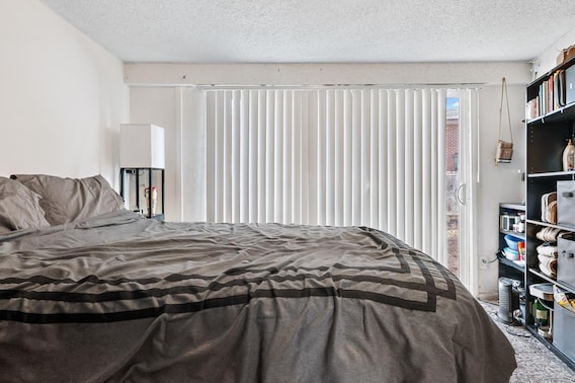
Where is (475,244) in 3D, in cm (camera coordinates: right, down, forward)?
(193, 55, 343)

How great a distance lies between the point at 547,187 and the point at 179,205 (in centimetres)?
338

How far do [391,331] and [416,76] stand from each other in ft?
9.98

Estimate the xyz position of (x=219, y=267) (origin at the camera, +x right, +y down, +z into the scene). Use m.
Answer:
(-0.25, 0.28, 1.25)

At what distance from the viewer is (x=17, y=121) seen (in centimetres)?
216

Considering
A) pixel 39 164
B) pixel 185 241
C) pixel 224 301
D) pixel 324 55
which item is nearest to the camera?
pixel 224 301

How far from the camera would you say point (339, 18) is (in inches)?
97.3

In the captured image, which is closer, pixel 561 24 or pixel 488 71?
pixel 561 24

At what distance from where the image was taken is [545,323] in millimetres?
2506

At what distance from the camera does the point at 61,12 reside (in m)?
2.47

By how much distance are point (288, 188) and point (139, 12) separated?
6.66ft

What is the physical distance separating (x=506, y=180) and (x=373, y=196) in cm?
137

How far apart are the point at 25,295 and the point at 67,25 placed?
2425 mm

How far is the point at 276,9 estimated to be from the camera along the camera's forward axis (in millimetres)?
2358

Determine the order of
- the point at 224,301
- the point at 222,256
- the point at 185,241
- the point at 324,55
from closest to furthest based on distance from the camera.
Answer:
the point at 224,301, the point at 222,256, the point at 185,241, the point at 324,55

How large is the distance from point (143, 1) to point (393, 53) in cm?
216

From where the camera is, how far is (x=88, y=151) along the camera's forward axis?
114 inches

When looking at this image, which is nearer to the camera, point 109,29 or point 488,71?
point 109,29

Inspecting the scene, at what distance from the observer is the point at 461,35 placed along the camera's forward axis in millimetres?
2740

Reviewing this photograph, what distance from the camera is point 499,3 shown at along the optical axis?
225 cm

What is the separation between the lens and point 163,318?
0.99m

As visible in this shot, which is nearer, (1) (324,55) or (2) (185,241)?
(2) (185,241)

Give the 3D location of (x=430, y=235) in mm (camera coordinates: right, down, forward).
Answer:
(1494, 457, 3479)
